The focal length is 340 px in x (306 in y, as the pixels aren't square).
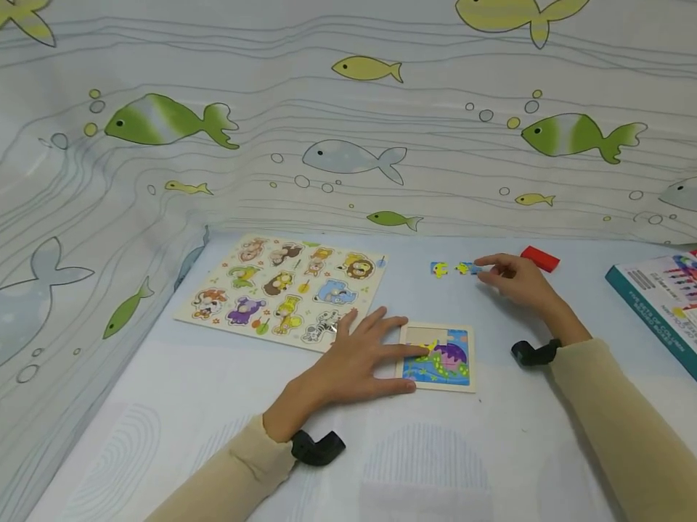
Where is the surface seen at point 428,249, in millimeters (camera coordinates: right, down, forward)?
(152, -25, 627)

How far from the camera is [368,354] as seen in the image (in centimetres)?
43.6

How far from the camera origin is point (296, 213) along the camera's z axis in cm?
66.3

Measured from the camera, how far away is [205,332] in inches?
21.68

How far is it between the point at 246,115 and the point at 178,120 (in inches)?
3.55

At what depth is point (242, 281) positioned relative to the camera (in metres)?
0.615

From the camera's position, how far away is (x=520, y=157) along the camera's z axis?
502 mm

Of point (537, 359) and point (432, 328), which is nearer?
point (537, 359)

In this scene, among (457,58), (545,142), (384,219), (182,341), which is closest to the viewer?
(457,58)

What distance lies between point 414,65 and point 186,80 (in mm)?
294

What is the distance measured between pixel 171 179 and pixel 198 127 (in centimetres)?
11.4

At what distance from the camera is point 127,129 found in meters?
0.484

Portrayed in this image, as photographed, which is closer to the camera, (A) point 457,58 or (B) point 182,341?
(A) point 457,58

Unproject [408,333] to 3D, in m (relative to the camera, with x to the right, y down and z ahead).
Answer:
(0.090, 0.121, 0.502)

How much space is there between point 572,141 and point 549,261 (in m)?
0.224

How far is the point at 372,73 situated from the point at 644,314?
55.3cm

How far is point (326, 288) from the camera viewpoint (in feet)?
1.897

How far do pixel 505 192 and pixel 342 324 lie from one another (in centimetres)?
36.4

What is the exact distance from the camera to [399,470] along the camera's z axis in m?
0.382

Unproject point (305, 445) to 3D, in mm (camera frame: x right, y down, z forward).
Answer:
(-46, 225, 384)

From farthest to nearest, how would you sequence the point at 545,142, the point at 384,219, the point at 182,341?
the point at 384,219, the point at 182,341, the point at 545,142

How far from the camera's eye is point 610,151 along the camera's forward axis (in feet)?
1.539

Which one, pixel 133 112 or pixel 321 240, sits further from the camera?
pixel 321 240
